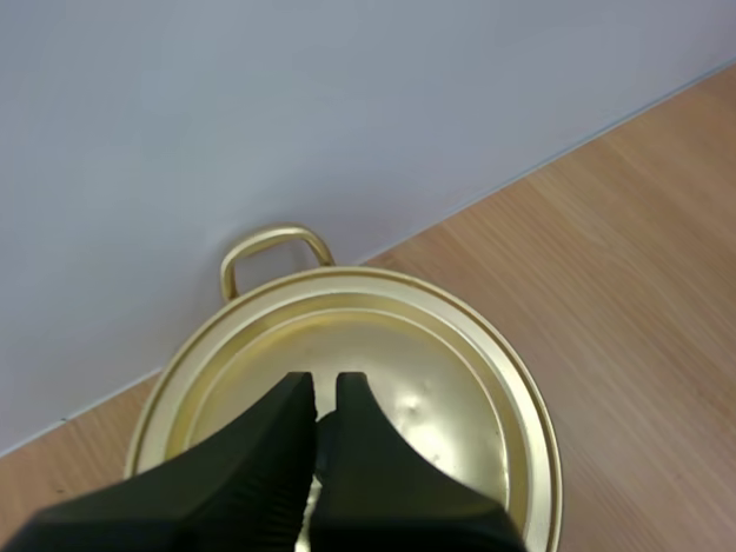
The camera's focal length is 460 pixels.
From the lid at <450, 397>, how far is the point at <688, 153>?
[1] 16.8 centimeters [2] 116.3 centimeters [3] 61.1 centimeters [4] 32.1 centimeters

4

Depth to the lid at <450, 397>, please.
[1] 19.8 centimeters [2] 34.6 centimeters

1

Where along the depth axis is the point at <319, 97>, counting from the camera?
[1] 38.1 centimeters [2] 3.8 centimeters [3] 8.2 centimeters [4] 17.7 centimeters

4

Distance from camera: which is greater, the point at <397, 379> or the point at <446, 263>?
[1] the point at <397, 379> [2] the point at <446, 263>

2

Pick the farther one: the point at <270, 220> or the point at <688, 153>.
[1] the point at <688, 153> [2] the point at <270, 220>

1

